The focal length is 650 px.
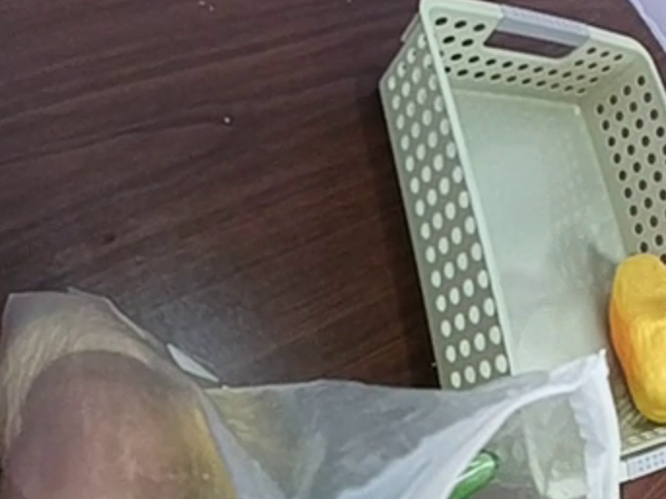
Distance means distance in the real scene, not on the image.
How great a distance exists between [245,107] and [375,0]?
15.2 centimetres

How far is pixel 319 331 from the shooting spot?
0.36m

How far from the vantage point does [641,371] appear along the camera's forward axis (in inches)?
15.61

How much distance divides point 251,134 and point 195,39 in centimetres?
7.6

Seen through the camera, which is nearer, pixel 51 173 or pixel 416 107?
pixel 51 173

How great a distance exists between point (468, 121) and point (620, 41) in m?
0.13

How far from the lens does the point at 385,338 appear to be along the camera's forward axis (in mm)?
375

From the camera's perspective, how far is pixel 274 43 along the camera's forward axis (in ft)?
1.37

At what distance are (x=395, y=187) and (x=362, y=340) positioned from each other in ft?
0.34

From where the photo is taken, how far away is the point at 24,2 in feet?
1.18

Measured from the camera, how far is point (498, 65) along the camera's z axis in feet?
1.44

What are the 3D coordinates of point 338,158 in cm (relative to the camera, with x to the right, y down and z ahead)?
(0.4, -5.7, 40.5)

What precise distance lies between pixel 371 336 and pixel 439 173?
0.10 m

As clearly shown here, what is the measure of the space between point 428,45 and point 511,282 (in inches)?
6.50

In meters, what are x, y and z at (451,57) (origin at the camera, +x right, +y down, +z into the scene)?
(0.080, -0.130, 0.424)

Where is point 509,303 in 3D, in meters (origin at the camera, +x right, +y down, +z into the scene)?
(0.115, 0.035, 0.415)

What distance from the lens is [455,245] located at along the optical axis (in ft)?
1.15

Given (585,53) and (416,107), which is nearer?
(416,107)

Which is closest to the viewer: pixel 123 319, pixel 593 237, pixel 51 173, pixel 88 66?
pixel 123 319

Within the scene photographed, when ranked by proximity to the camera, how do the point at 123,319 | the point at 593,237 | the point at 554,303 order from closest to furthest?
the point at 123,319, the point at 554,303, the point at 593,237

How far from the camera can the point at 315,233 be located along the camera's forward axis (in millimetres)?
381

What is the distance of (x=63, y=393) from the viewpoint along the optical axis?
227mm
